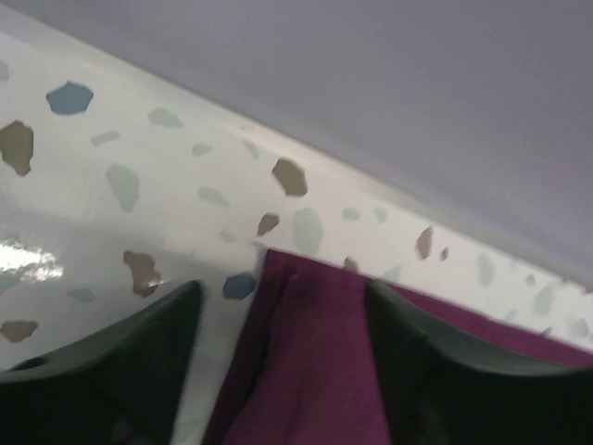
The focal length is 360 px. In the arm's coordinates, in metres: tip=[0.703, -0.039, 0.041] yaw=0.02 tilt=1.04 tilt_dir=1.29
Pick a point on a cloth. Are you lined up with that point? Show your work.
Cloth: at (301, 385)
Spot straight below the gripper: (265, 283)
Gap right in the image ~ 0.019 m
Gap up in the image ~ -0.046 m
Image right, in the arm's axes = (cos(yaw), sin(yaw)) = (cos(0.02), sin(0.02)) = (1.000, 0.020)
Image up, in the arm's axes = (-sin(yaw), cos(yaw)) = (-0.020, 1.000)
Move = gap right * image right + gap up * image up = 0.019 * (1.000, 0.020) + (-0.046) * (-0.020, 1.000) = (0.020, -0.046) m
New position = tip + move = (0.703, -0.039) + (0.020, -0.046) = (0.723, -0.085) m
Distance to move = sqrt(0.020**2 + (-0.046)**2) = 0.050 m
Lined up (within 0.02 m)? 0.050 >= 0.02, so no
